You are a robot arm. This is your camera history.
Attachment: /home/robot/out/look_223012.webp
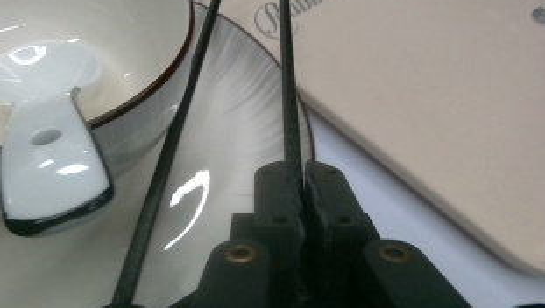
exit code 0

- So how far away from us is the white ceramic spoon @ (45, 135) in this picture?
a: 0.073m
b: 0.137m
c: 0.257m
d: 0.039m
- a
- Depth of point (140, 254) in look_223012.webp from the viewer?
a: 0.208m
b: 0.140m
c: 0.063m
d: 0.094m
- b
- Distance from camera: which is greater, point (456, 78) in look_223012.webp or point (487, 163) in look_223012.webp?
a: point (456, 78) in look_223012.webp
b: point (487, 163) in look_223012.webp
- a
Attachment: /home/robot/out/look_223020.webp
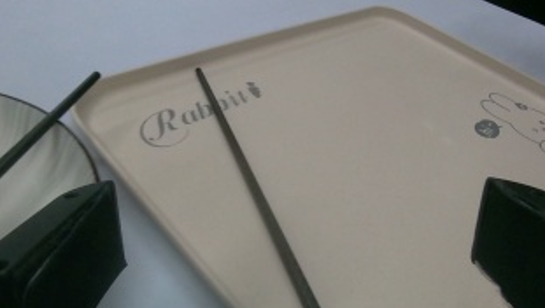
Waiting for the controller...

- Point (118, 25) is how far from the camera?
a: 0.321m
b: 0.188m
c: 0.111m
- a
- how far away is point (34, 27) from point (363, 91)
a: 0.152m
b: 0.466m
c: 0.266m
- c
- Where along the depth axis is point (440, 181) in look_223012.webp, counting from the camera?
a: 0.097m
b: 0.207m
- b
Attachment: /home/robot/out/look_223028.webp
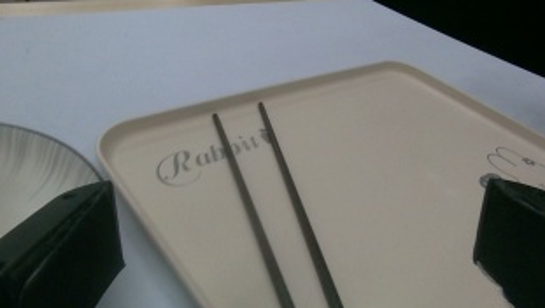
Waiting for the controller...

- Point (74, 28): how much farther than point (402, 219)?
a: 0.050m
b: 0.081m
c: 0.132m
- c
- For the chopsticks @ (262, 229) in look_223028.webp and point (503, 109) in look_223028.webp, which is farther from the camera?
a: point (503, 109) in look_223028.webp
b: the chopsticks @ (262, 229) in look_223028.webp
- a
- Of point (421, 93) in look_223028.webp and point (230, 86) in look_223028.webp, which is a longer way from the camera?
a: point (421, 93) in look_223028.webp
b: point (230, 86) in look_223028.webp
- a
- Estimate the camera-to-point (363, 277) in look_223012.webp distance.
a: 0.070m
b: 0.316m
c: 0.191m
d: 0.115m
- a
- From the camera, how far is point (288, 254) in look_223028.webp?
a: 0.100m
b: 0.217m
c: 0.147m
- b
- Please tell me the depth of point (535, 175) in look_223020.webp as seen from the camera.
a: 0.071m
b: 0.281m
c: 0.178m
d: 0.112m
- b
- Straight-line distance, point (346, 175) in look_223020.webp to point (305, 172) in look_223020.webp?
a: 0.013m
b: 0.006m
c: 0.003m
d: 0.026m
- d
